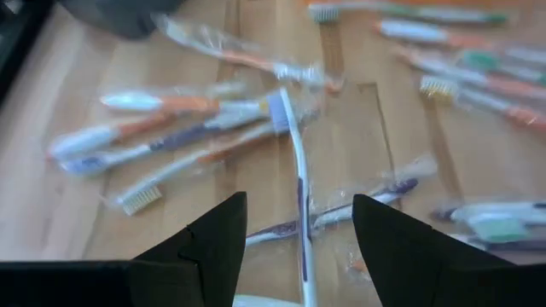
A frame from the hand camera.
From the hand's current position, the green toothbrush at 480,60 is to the right.
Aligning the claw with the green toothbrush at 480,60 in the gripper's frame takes 16.7 cm to the right and 5.3 cm up.
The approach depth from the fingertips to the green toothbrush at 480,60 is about 15.5 cm.
